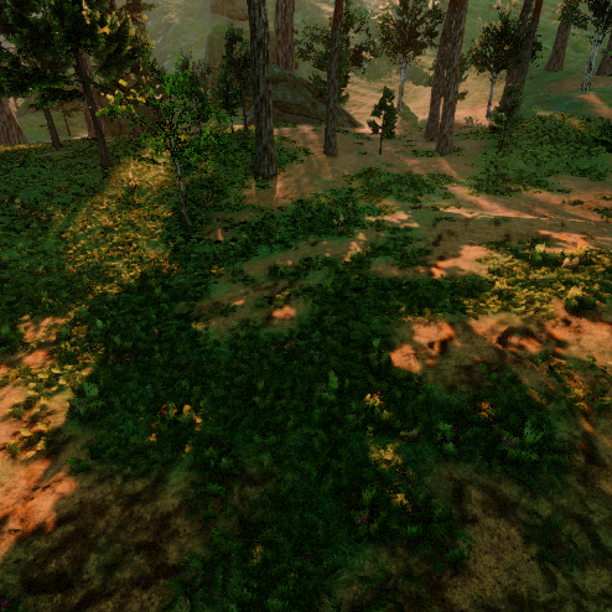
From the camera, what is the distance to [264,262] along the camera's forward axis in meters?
13.9

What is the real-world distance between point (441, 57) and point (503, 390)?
95.4 ft

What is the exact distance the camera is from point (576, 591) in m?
4.70

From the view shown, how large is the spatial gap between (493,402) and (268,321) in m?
5.31

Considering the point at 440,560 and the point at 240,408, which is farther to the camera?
the point at 240,408

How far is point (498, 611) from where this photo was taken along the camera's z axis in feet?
14.6

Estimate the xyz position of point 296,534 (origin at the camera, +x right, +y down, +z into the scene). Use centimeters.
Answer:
(-13, 304, 508)

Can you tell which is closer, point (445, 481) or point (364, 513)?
point (364, 513)

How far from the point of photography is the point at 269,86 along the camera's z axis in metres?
19.3

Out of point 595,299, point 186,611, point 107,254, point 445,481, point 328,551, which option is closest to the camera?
point 186,611

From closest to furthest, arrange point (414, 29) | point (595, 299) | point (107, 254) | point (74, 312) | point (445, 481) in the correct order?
1. point (445, 481)
2. point (595, 299)
3. point (74, 312)
4. point (107, 254)
5. point (414, 29)

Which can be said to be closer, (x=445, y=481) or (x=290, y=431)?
(x=445, y=481)

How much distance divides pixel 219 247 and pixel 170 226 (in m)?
2.79

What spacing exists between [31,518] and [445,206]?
18.0 meters

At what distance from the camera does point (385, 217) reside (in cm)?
1703

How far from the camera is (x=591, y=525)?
540cm

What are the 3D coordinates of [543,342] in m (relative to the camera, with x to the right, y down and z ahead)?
(4.86, 0.79, 8.52)

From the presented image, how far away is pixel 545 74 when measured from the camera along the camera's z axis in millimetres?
40840

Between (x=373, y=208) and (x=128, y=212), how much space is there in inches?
420

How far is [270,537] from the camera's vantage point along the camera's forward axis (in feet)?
16.5

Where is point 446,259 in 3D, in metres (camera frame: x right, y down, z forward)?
(4.28, -1.38, 12.67)

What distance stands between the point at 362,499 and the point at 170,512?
2.76 meters

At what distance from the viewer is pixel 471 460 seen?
241 inches
